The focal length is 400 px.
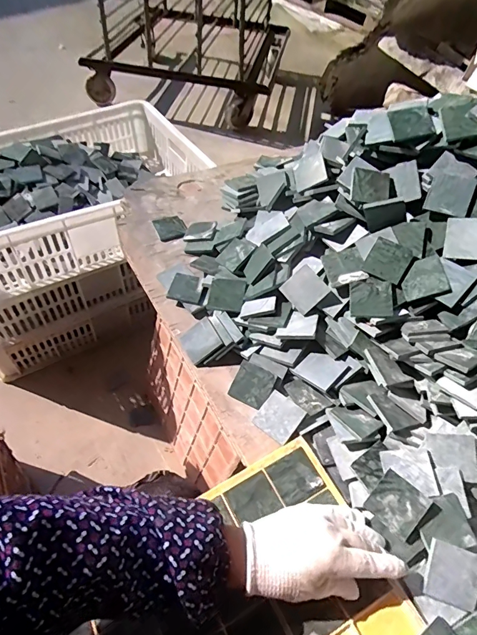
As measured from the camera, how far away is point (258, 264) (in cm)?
58.2

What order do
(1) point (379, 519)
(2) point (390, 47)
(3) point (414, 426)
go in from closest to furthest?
(1) point (379, 519)
(3) point (414, 426)
(2) point (390, 47)

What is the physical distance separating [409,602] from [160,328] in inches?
24.45

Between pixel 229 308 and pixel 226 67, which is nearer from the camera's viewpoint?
pixel 229 308

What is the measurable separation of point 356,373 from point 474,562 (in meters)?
0.22

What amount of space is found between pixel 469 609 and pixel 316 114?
2.02 meters

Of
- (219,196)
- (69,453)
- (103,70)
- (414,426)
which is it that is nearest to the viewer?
(414,426)

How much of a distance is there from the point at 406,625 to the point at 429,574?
50mm

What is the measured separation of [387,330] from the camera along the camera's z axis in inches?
19.61

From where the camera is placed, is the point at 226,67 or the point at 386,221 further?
the point at 226,67

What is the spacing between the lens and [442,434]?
17.91 inches

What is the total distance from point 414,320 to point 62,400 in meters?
0.85

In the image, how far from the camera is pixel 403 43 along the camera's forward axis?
1.28m

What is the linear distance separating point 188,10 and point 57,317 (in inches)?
57.90

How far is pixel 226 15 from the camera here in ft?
5.85

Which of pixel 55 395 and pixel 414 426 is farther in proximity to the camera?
pixel 55 395

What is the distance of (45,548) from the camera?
0.924ft

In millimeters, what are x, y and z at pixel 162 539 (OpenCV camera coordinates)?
(-62, 180, 327)

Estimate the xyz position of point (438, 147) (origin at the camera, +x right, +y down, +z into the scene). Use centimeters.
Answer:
(25.6, -21.7, 51.5)

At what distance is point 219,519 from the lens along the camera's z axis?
0.36 m

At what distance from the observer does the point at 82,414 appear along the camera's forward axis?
3.301ft

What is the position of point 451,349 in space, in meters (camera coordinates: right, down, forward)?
(0.250, 0.037, 0.475)

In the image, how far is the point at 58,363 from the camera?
39.17 inches
